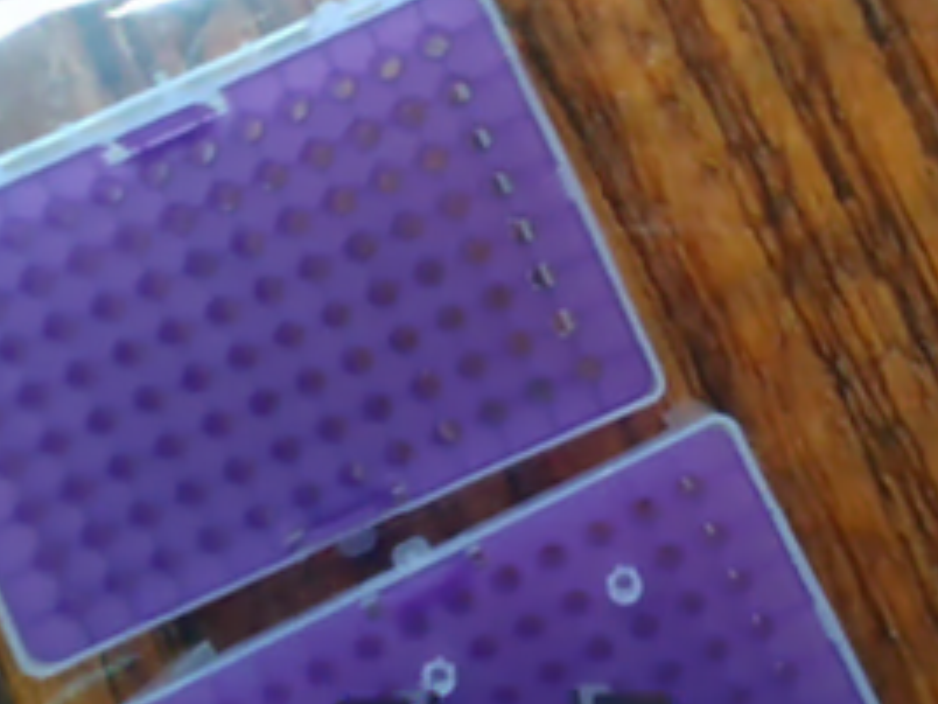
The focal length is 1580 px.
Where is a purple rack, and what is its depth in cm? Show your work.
Location: (264, 320)
Edge pixels: (160, 122), (344, 530)
Apparent size = √((344 − 160)² + (530 − 122)²) = 448 px
Real size ≈ 7.8 cm
Depth = focal length × real size ÷ apparent size = 1580 × 7.8 ÷ 448 = 27.5 cm
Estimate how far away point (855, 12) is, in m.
0.32
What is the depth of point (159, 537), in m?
0.27
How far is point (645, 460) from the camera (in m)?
0.27
